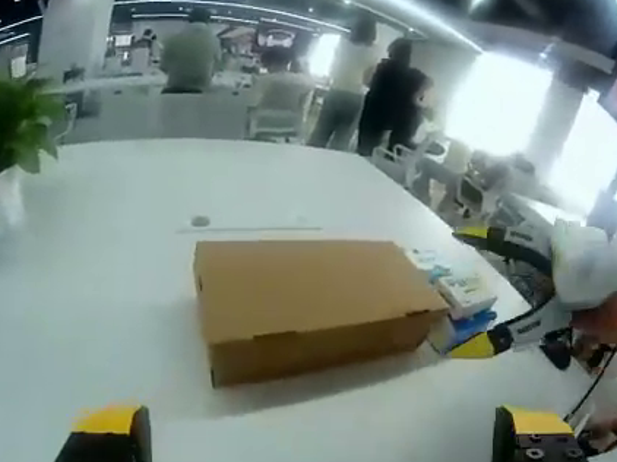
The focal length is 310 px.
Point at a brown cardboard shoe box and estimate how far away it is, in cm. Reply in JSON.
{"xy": [288, 309], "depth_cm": 30.8}
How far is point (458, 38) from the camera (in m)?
2.837
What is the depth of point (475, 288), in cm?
44.9
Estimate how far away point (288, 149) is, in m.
1.050
